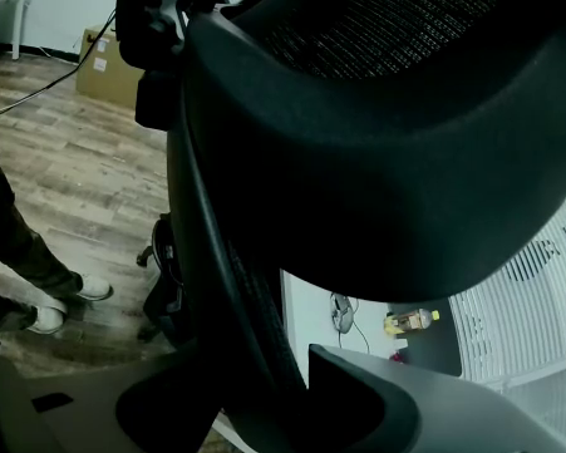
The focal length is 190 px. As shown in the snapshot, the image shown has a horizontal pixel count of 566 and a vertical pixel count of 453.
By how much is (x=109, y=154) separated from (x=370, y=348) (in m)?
1.763

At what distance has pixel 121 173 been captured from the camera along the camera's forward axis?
0.966 metres

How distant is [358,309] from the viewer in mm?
592

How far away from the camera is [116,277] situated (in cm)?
71.7

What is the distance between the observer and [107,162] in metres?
0.925

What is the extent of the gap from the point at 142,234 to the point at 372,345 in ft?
4.039

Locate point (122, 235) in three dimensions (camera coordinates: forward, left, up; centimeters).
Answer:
(83.0, 87.1, -2.4)

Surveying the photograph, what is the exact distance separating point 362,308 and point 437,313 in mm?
300

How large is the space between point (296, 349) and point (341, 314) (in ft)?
0.510

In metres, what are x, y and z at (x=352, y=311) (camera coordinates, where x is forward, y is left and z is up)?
(0.481, -0.196, -0.232)

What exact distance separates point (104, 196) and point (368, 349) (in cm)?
148.1

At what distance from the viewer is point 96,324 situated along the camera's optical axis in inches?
21.76

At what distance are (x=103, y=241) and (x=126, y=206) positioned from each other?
0.842 feet

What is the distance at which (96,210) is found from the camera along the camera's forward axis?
0.774 metres

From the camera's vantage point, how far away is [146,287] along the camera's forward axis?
0.800m

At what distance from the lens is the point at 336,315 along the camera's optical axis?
45.9 cm

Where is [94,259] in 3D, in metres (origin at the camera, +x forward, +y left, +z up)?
(0.678, 0.934, -0.134)

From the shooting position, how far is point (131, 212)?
0.916 m
